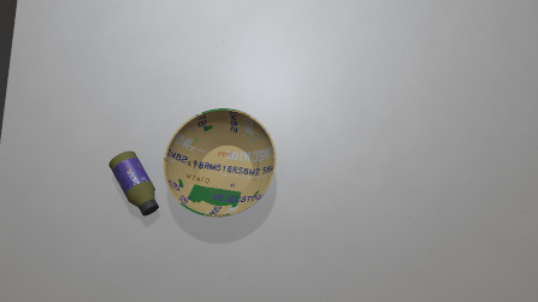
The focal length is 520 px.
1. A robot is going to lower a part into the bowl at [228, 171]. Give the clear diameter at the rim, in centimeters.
About 18 cm
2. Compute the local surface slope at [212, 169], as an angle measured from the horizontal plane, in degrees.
About 0 degrees
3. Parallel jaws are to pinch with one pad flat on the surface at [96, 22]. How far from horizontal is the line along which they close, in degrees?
About 90 degrees
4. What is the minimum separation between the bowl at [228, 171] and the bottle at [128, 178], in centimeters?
About 4 cm
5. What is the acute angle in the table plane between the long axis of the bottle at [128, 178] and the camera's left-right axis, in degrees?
About 58 degrees
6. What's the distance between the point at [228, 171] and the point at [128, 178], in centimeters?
About 17 cm
